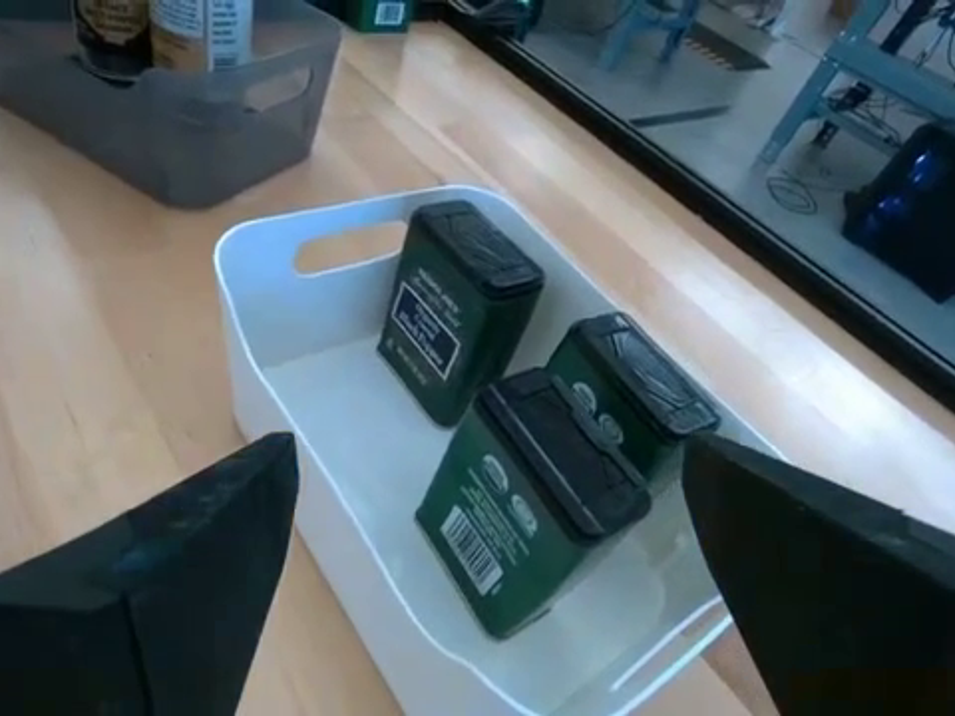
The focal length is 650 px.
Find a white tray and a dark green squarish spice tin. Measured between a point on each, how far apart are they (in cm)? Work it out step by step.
White tray: pixel (625, 629), depth ≈ 24.7 cm
Dark green squarish spice tin: pixel (466, 281), depth ≈ 24.7 cm
Difference across the image ≈ 14.6 cm
Depth difference = 24.7 - 24.7 = 0.0 cm
Total distance = sqrt(difference across the image^2 + depth difference^2) = sqrt(14.6^2 + 0.0^2) = 14.6 cm
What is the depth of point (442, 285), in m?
0.259
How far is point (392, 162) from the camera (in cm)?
45.3
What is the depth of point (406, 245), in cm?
27.2
